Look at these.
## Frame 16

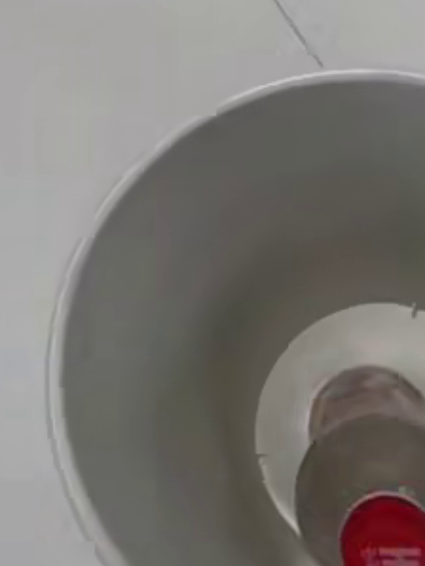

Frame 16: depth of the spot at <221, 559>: 31.8 centimeters
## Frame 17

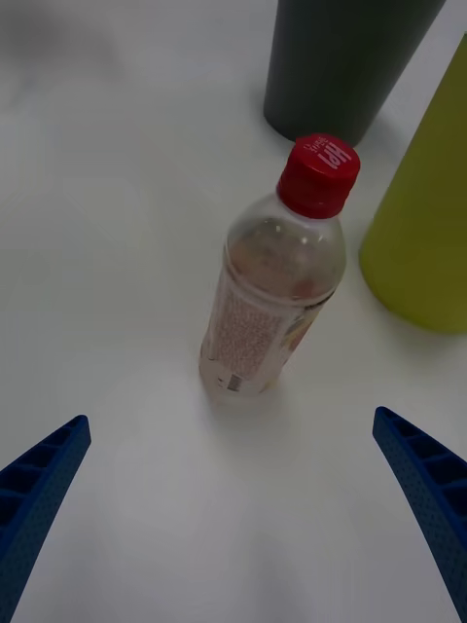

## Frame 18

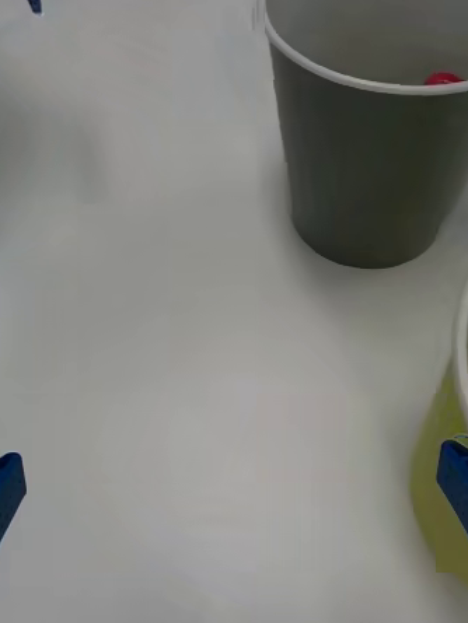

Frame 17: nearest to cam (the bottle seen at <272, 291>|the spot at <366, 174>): The bottle seen at <272, 291>
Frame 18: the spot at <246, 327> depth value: 50.4 centimeters
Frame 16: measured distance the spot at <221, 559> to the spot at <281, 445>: 13.4 centimeters
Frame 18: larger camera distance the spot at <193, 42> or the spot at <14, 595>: The spot at <193, 42>
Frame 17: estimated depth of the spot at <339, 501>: 28.3 centimeters
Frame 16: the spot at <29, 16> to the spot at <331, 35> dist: 27.6 centimeters
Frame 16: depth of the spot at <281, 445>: 44.5 centimeters
